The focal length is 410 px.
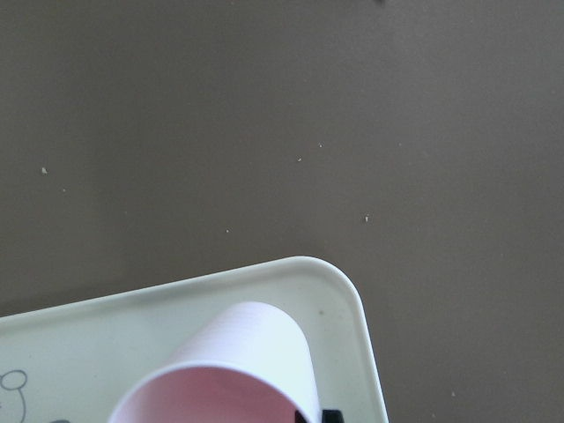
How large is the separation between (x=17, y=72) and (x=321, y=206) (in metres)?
0.223

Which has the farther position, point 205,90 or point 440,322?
point 205,90

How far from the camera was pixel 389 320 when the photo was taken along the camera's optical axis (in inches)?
9.37

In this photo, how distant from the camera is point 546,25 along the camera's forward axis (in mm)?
234

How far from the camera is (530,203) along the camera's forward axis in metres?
0.231

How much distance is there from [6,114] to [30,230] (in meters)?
0.081

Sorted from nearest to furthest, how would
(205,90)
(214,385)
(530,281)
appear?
(214,385) < (530,281) < (205,90)

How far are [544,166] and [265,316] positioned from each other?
0.587 feet

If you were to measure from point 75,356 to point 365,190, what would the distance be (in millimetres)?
209

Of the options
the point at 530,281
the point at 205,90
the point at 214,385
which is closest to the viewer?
the point at 214,385

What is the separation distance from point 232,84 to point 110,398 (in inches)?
8.29

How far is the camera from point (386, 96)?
0.243m

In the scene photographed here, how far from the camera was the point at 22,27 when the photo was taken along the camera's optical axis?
0.274 meters

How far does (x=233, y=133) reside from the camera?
9.98 inches

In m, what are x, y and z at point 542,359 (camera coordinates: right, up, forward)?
(0.145, -0.084, 0.227)

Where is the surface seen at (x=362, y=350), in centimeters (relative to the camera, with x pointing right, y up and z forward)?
(4.6, -8.1, 23.5)

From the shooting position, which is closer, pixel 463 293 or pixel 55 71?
pixel 463 293

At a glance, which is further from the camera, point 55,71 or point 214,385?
point 55,71

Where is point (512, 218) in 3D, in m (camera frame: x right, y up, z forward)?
(0.131, -0.005, 0.232)

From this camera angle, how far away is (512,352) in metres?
0.229

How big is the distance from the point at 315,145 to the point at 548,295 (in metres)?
0.157

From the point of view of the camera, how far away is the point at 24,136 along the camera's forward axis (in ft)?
0.887

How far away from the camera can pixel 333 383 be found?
0.782ft
